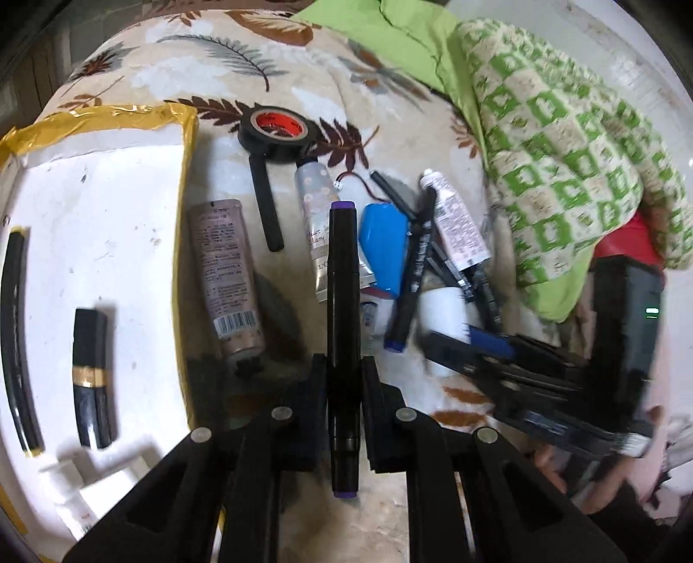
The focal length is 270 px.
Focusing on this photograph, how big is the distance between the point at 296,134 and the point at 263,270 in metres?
0.122

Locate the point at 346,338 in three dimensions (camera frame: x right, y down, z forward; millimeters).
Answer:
(1, 19, 114)

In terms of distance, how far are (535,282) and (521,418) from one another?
206mm

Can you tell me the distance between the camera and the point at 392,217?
18.7 centimetres

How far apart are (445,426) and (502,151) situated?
0.322 m

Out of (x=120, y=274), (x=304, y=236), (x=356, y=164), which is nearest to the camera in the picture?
(x=120, y=274)

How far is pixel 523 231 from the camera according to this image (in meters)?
0.249

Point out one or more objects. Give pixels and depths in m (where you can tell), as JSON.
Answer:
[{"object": "black lipstick", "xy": [91, 376]}, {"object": "white tube", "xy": [457, 221], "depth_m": 0.221}, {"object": "black tape roll", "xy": [277, 130]}, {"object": "white tray", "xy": [178, 173]}, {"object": "blue battery pack", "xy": [383, 246], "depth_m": 0.178}, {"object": "beige tube", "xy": [227, 277], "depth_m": 0.137}]

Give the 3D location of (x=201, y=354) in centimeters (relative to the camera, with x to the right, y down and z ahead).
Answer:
(-7.7, 3.3, 12.8)

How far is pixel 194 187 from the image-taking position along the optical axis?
150 millimetres

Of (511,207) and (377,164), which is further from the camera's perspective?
(511,207)

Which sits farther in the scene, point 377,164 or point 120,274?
point 377,164

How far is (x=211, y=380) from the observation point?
0.126 m

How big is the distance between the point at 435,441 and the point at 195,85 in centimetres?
30.6

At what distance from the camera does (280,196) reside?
0.574 feet

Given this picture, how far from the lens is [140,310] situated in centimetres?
11.6

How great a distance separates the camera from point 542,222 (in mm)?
229

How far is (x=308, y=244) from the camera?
0.566ft
